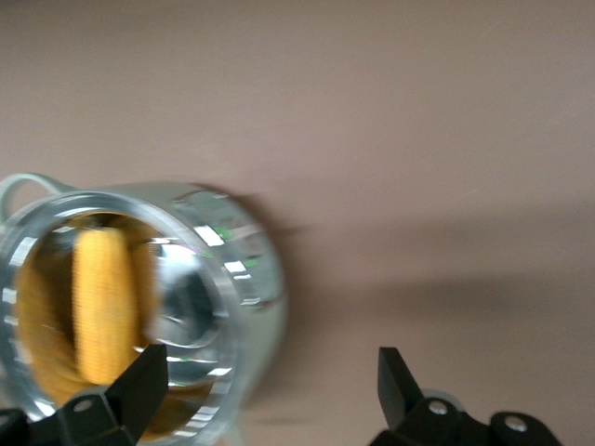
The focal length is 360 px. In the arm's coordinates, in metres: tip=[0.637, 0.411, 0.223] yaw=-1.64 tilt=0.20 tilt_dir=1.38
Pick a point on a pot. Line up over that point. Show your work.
Pot: pixel (233, 269)
Going straight down, the gripper lands at: (329, 261)
Error right in the picture ≈ -0.067 m
Error up in the picture ≈ 0.011 m (as if seen from straight overhead; perspective puts the point's pixel below the landing spot)
Picture right, in the arm's axes = (cos(yaw), sin(yaw)) = (cos(-1.64), sin(-1.64)) = (-0.069, -0.998)
Picture up, in the arm's axes = (-sin(yaw), cos(yaw)) = (0.998, -0.069)
Move = error right * picture right + error up * picture up = -0.067 * (-0.069, -0.998) + 0.011 * (0.998, -0.069) = (0.016, 0.066) m
Target = tip + move = (0.637, 0.411) + (0.016, 0.066) = (0.653, 0.477) m
Distance to move = sqrt(0.016^2 + 0.066^2) = 0.068 m
Lined up before moving (within 0.02 m)? 0.068 >= 0.02, so no
